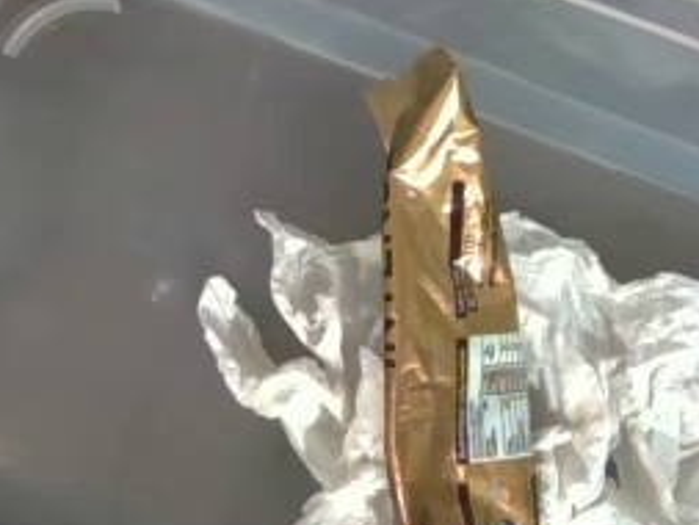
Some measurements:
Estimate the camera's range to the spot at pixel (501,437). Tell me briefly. The spot at pixel (501,437) sits 8.6 inches from the camera.
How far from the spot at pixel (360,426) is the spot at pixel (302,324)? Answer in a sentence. The Euclidean distance from the spot at pixel (302,324) to the spot at pixel (360,426) measures 1.2 inches.
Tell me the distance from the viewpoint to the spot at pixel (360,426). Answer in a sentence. Along the camera's viewing axis, the spot at pixel (360,426) is 9.1 inches out.
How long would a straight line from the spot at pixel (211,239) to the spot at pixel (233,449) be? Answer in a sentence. A straight line from the spot at pixel (211,239) to the spot at pixel (233,449) would be 2.4 inches long.
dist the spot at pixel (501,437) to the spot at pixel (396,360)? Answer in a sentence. The segment joining the spot at pixel (501,437) and the spot at pixel (396,360) has a length of 1.3 inches.
